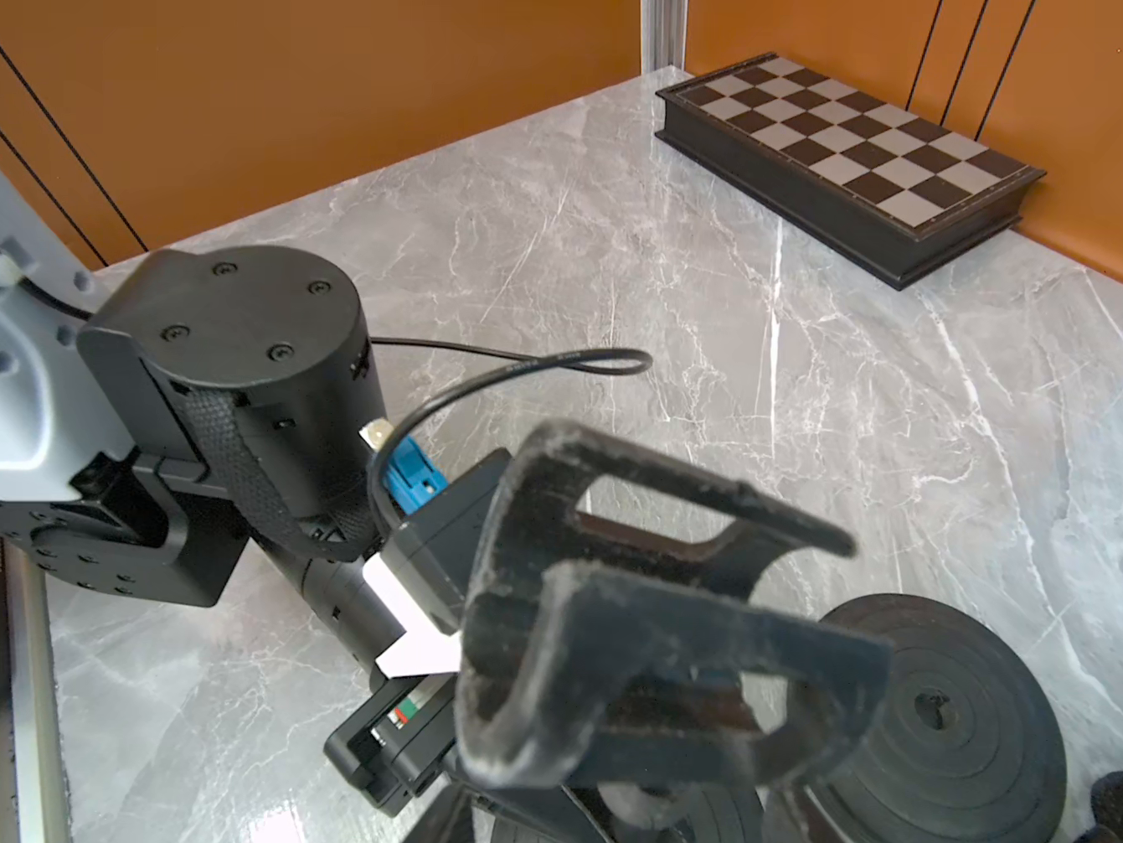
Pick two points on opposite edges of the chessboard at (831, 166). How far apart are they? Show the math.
Real span ≈ 32.6 cm
Edges: (662, 90), (987, 237)
Apparent span = √((987 − 662)² + (237 − 90)²) = 357 px
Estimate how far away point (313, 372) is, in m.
0.152
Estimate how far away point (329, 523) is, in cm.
18.8
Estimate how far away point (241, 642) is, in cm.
28.8
